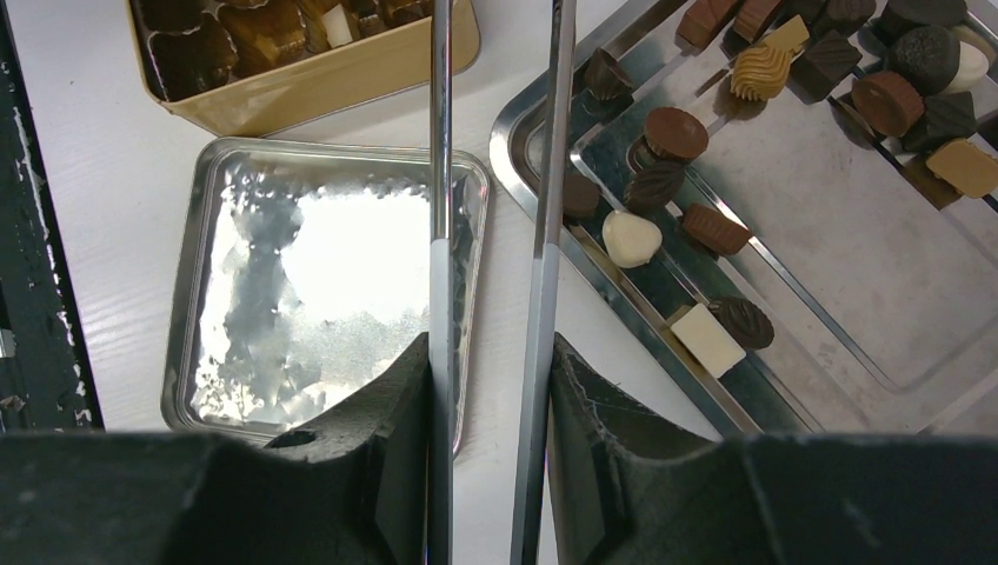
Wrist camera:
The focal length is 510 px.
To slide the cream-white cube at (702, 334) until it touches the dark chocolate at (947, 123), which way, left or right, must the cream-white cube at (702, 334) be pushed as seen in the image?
Right
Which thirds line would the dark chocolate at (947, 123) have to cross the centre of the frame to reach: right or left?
Left
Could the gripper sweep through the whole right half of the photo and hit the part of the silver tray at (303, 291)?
No
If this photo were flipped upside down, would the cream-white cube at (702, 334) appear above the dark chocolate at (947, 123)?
Yes
